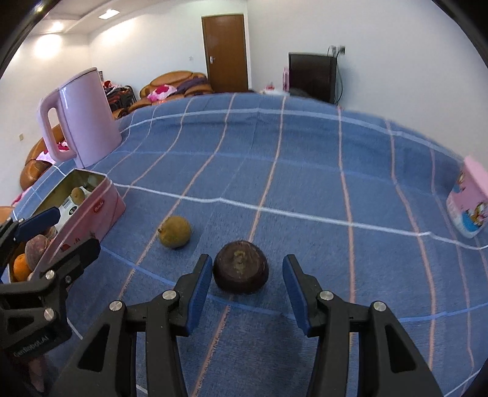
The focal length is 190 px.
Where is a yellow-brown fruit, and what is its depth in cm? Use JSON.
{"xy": [175, 232], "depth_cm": 14.4}
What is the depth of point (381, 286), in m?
0.112
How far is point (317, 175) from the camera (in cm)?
21.1
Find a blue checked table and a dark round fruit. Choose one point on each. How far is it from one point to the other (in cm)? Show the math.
Blue checked table: pixel (305, 171), depth: about 21.8 cm
Dark round fruit: pixel (241, 267), depth: about 11.7 cm
Difference across the image: about 11.3 cm
Depth difference = 21.8 - 11.7 = 10.1 cm
Straight-line distance = sqrt(difference across the image^2 + depth difference^2) = sqrt(11.3^2 + 10.1^2) = 15.2 cm
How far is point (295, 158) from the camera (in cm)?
23.7
